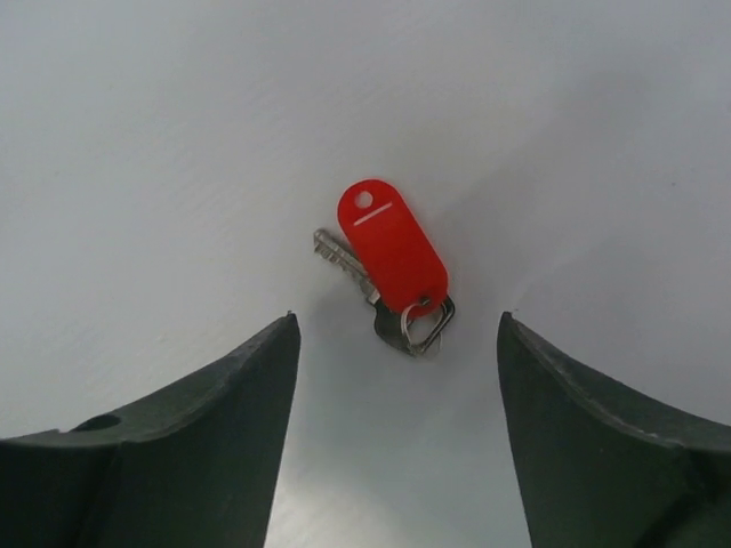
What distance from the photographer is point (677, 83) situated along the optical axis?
6.15 inches

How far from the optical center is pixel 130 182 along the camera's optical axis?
177mm

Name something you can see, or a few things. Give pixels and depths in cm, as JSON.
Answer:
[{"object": "red key", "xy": [393, 244], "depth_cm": 15.6}, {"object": "table", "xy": [657, 137], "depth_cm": 15.5}]

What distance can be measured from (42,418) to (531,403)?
0.159 meters

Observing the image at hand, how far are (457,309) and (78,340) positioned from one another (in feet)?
0.418

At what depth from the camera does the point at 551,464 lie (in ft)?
0.297

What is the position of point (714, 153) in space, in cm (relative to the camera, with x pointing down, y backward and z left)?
(-3.9, -15.2, -11.4)

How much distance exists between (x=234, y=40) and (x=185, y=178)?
5.3 centimetres

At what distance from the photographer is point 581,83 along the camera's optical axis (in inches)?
6.31

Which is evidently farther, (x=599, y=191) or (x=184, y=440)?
(x=599, y=191)

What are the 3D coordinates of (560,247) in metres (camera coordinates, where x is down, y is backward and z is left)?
(-0.009, -0.154, -0.063)

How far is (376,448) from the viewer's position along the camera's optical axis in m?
0.154

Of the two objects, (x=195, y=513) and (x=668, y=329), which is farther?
(x=668, y=329)

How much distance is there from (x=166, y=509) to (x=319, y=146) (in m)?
0.128

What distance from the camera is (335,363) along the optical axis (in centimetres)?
15.9

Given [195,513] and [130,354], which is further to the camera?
[130,354]

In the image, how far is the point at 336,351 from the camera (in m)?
0.160

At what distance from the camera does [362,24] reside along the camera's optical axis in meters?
0.173
